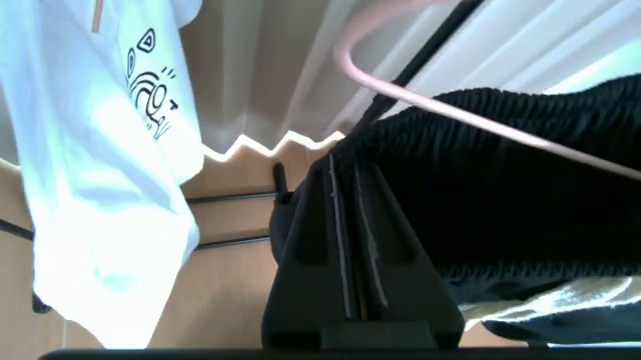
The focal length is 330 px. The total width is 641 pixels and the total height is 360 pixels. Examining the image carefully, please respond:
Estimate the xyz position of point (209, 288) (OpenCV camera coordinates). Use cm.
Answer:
(-37.2, 38.1, 112.0)

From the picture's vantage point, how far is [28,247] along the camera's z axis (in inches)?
39.87

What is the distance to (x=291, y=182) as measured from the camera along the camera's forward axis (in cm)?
129.1

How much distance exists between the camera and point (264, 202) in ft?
4.06

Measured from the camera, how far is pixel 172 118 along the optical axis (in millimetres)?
581

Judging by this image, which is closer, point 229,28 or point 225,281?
point 229,28

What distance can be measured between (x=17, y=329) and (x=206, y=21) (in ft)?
3.41

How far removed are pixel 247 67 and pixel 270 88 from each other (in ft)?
0.36

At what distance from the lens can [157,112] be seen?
20.63 inches

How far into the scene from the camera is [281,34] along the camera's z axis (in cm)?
72.1

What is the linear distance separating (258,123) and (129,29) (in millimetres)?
735

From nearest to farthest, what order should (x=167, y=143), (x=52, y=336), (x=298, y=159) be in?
(x=167, y=143) < (x=52, y=336) < (x=298, y=159)

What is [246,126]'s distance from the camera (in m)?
1.11

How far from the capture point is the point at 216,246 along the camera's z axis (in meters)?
1.13

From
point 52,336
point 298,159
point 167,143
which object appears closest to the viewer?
point 167,143

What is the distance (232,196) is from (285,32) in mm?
647

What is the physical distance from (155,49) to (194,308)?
92.1 cm

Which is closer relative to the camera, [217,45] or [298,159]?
[217,45]

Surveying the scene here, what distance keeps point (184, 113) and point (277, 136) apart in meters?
0.60

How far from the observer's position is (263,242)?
1.21 meters

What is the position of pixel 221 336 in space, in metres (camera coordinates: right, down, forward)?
(-0.320, 0.532, 1.082)

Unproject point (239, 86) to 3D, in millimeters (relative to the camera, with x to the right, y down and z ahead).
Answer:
(-211, -253, 885)

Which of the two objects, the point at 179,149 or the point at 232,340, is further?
the point at 232,340
